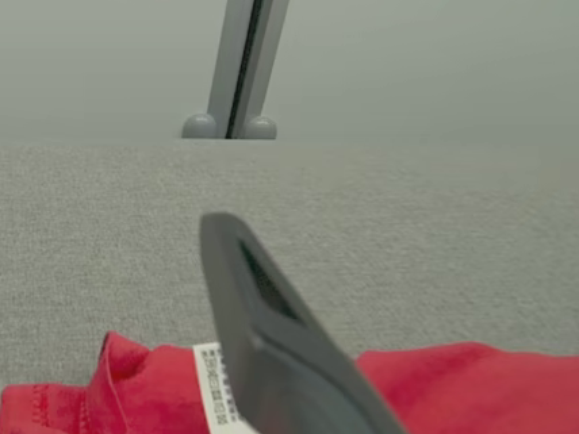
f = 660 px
(1) What depth does the camera see the spot at pixel (204,381) at?
1: 11 cm 2: 21 cm
Solution: 2
(2) How far from the camera would you say the spot at pixel (321,92) is?
1: 25 cm 2: 83 cm 3: 45 cm
Solution: 2
(3) Tell me the distance from the camera to the spot at pixel (79,87).
1: 72 cm 2: 130 cm
Solution: 1
(4) Now determine: the spot at pixel (342,11) or the spot at pixel (72,327), which is farther from the camera?
1: the spot at pixel (342,11) 2: the spot at pixel (72,327)
Solution: 1
(5) need distance the spot at pixel (115,72) to the spot at pixel (204,381)
1: 37 cm 2: 14 cm 3: 23 cm 4: 58 cm
Solution: 4
